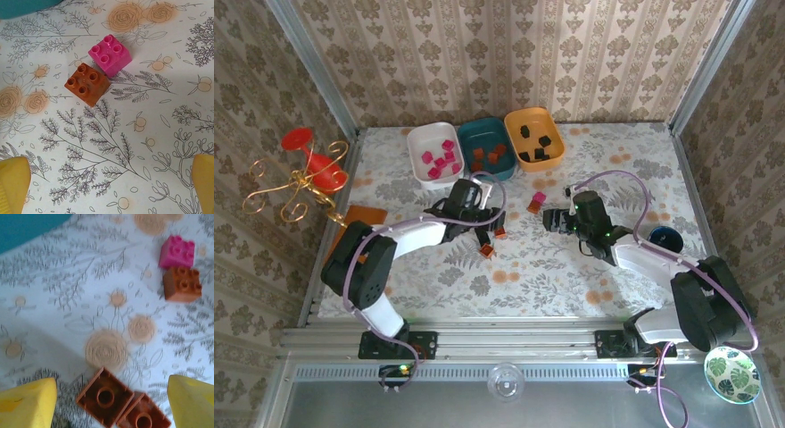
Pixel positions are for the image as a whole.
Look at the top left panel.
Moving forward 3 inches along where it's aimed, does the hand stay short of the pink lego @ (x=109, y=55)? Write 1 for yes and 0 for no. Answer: 1
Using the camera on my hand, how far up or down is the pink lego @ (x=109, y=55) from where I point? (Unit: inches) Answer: Estimate: 0.6 inches up.
